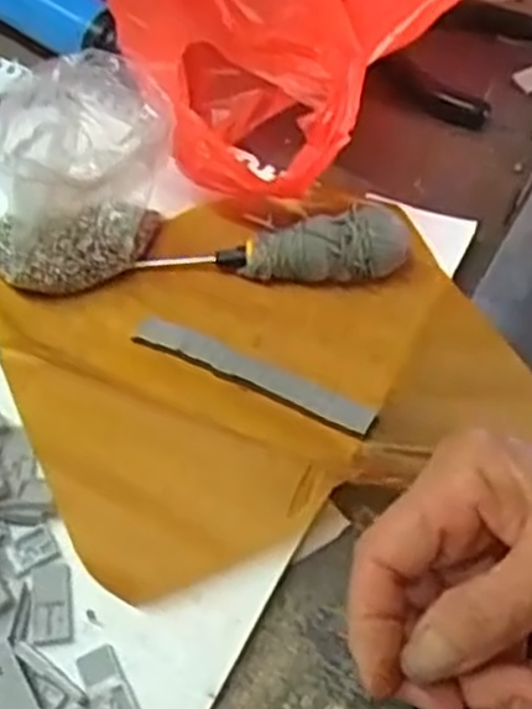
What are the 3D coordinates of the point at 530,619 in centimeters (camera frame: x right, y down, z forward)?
(7.0, 7.1, 23.9)

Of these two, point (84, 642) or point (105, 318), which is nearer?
point (84, 642)

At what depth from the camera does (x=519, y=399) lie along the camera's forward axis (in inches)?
13.17

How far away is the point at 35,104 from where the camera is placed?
1.233 ft

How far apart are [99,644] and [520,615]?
14.0cm

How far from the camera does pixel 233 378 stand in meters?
0.363

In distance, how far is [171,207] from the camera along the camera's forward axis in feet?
1.412

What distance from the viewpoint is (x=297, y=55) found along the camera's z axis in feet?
1.373

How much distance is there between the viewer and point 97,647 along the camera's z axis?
29.5cm

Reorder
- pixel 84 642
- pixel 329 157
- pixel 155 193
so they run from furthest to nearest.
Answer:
1. pixel 155 193
2. pixel 329 157
3. pixel 84 642

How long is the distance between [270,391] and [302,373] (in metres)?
0.018

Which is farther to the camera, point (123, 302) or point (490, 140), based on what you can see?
point (490, 140)

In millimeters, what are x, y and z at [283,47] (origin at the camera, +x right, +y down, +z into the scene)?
(8, -142, 424)

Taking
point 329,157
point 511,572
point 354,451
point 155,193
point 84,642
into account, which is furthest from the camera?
point 155,193

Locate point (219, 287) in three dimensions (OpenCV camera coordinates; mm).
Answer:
(-21, -29, 395)

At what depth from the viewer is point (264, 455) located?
12.61 inches

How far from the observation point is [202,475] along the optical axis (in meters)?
0.313

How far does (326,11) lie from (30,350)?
20.1 cm

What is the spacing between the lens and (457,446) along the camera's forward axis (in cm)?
27.1

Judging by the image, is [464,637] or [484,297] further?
[484,297]

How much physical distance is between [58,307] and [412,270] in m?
0.155

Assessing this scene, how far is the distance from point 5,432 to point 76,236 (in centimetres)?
10.0

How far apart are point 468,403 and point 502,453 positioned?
8.4 cm
